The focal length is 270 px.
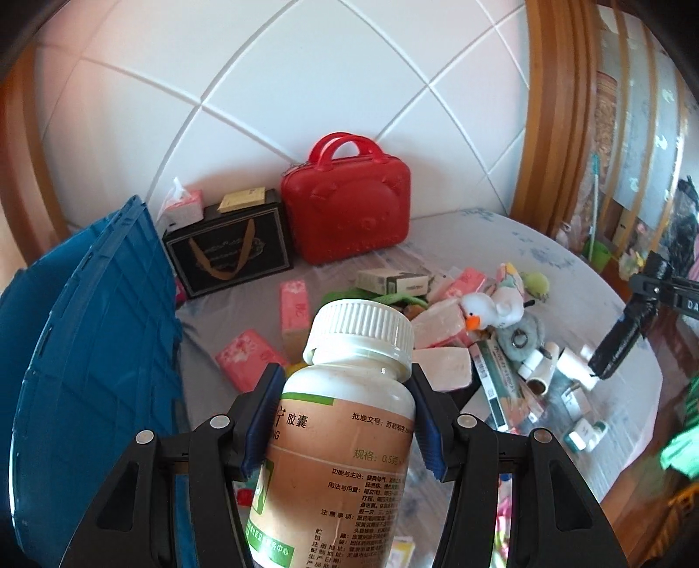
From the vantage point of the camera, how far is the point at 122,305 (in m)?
0.233

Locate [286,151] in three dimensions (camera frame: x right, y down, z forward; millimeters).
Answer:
(-144, -363, 584)

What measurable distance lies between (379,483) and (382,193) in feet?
1.913

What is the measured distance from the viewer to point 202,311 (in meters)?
0.560

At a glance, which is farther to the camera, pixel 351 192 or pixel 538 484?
pixel 351 192

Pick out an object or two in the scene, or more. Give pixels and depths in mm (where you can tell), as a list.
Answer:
- blue plastic crate [88, 341]
- white medicine bottle [345, 420]: 75 mm
- white duck toy [481, 308]: 328 mm

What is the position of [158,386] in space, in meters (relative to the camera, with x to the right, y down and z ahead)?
(-0.231, 0.110, 0.261)

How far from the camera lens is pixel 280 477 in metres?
0.070

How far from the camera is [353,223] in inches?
23.06

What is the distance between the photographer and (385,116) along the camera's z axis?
60.1 centimetres

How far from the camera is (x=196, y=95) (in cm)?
40.6

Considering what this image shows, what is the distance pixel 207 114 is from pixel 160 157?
0.149m

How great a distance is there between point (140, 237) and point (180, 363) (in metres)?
0.256

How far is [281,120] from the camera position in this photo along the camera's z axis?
20.76 inches

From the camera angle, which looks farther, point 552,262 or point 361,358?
point 552,262

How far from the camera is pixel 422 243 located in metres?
0.725

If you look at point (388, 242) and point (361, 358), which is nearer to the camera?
point (361, 358)

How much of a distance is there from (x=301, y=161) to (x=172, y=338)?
51.3cm
